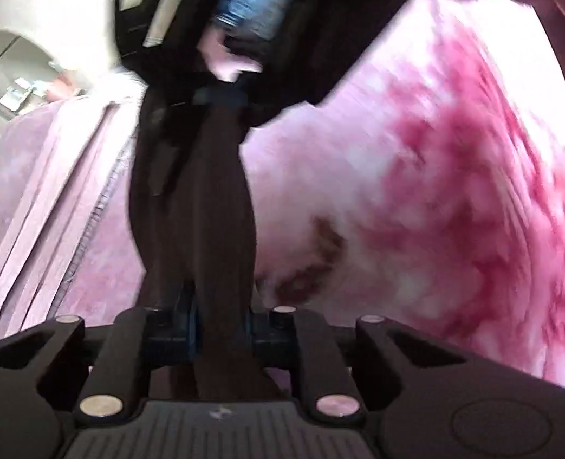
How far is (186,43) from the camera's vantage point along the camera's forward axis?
0.127 meters

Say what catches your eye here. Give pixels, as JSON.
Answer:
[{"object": "dark brown garment", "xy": [196, 215]}, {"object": "pink bed", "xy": [445, 199]}]

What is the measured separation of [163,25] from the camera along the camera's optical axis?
4.91 inches

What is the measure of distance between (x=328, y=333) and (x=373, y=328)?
11 millimetres

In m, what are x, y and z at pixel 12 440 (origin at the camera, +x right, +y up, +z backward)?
(-0.040, -0.034, -0.046)

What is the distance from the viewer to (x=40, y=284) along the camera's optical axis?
77.4 centimetres

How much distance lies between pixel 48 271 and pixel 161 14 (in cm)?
83.8

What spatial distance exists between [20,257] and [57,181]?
197 millimetres

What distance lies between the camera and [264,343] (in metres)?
0.102

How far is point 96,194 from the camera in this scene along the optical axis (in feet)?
2.976

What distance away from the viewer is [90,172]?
0.901m

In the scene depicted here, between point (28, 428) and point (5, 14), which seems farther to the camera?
point (5, 14)

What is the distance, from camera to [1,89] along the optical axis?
6.438 ft

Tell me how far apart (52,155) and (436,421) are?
960mm

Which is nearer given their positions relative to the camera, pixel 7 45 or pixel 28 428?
pixel 28 428

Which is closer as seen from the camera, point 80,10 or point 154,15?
point 154,15

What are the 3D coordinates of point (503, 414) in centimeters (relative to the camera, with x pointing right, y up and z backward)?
(4.0, -3.3, -5.9)

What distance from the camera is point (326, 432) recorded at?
5.9cm
